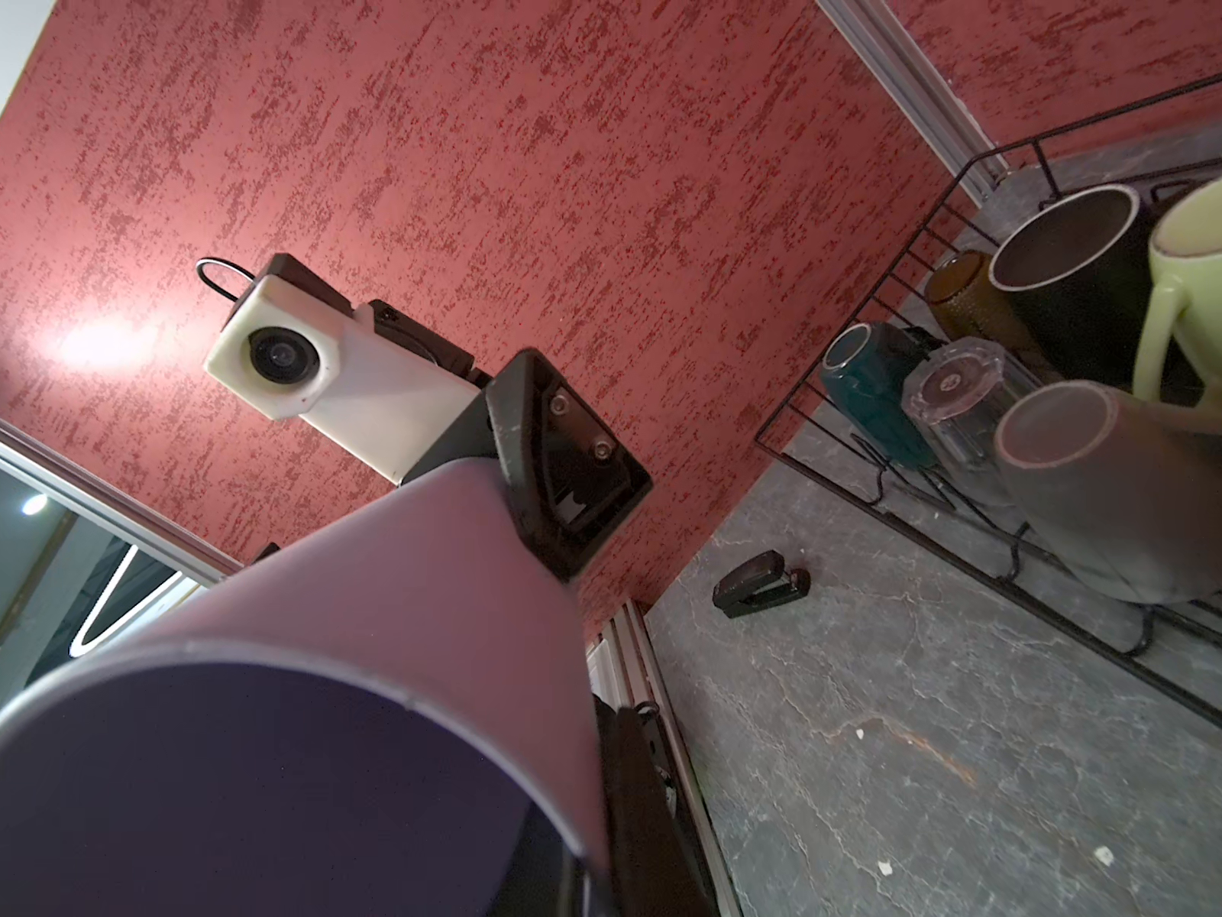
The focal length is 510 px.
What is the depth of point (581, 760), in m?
0.073
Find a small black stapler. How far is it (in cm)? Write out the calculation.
Pixel: (761, 582)
Endpoints: (711, 597), (805, 568)
Span in pixels = √((805 − 711)² + (597 − 568)²) = 98 px
True span ≈ 10.2 cm
Depth = focal length × true span / span in pixels = 510 × 10.2 / 98 = 53.1 cm
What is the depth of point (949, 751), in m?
0.337
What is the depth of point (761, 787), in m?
0.435
